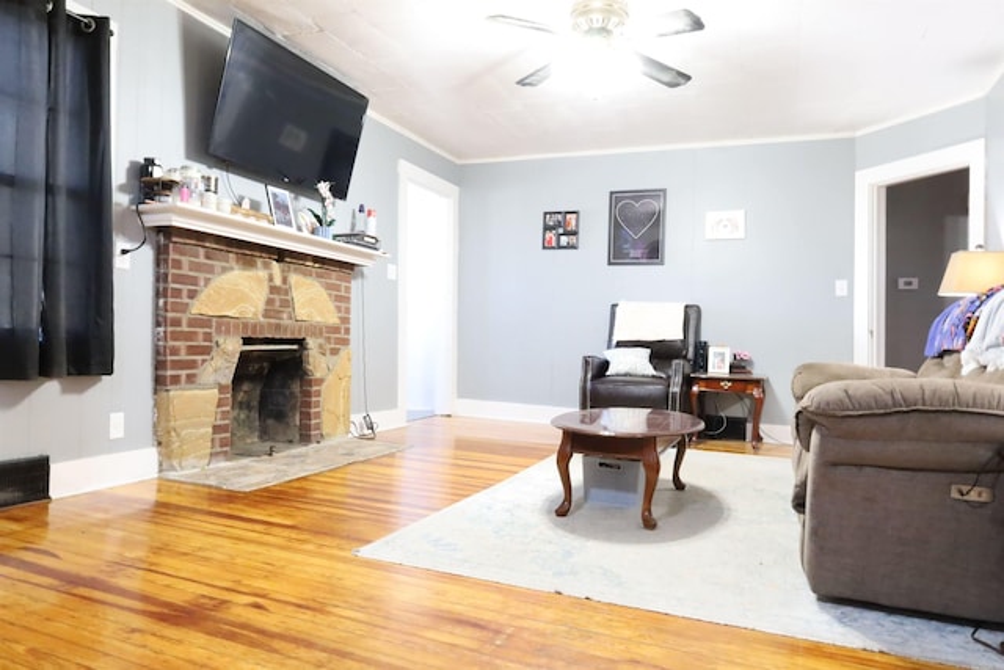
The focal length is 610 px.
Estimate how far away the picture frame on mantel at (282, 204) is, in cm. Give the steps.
Edge pixels: (267, 186), (295, 228)
Actual size ≈ 31.4 cm
Apparent size = sqrt((295 - 267)^2 + (228 - 186)^2) = 50 px
Distance from the camera = focal length * actual size / apparent size = 610 * 31.4 / 50 = 383.1 cm
